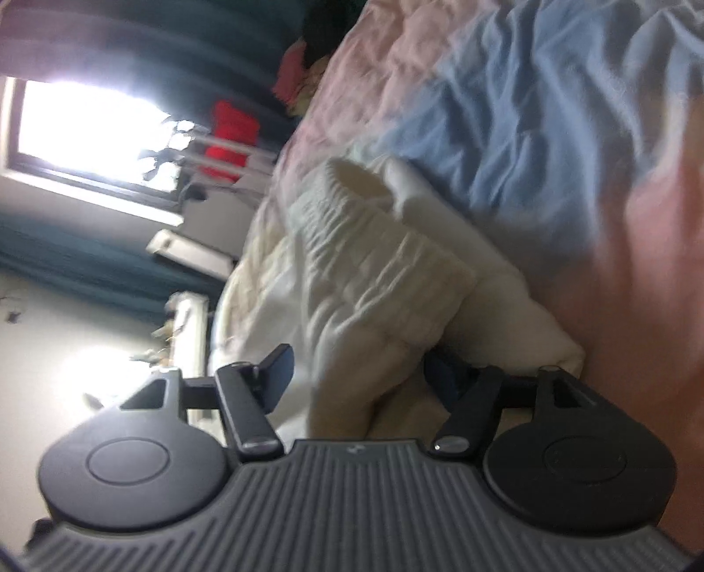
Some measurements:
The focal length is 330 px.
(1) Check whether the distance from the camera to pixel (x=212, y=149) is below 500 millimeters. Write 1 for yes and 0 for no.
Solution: 0
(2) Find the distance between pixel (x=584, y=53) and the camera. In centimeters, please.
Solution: approximately 12.4 centimeters
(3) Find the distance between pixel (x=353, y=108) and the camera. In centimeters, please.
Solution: approximately 33.8 centimeters
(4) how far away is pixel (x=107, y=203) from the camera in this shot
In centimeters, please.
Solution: approximately 149.3 centimeters
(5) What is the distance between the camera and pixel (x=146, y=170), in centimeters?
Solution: approximately 84.6 centimeters
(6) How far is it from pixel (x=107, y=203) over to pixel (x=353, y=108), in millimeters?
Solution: approximately 1899 millimeters
